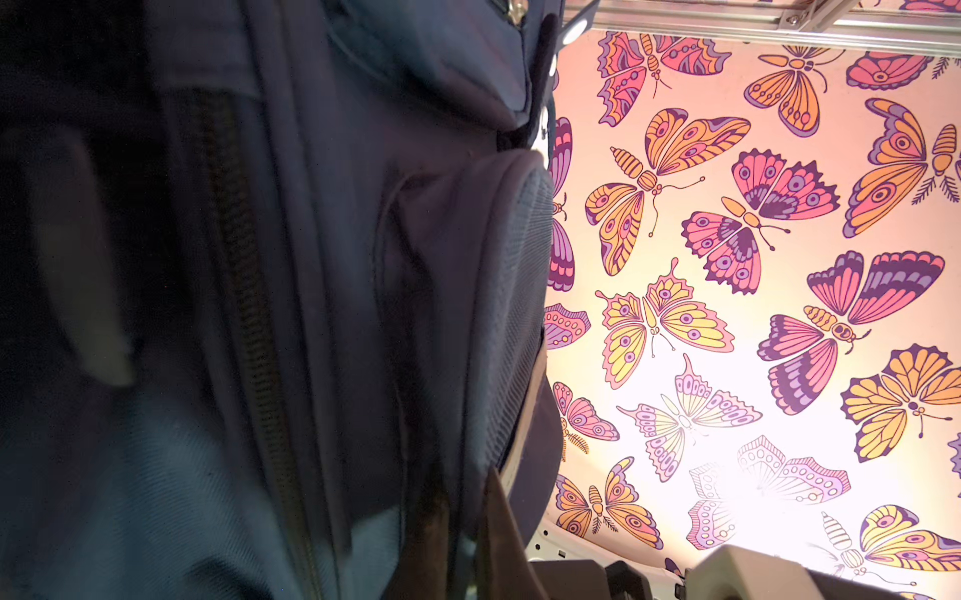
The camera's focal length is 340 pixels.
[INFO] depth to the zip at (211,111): 50 mm.
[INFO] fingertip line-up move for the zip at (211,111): Left: 36 mm and up: 88 mm.
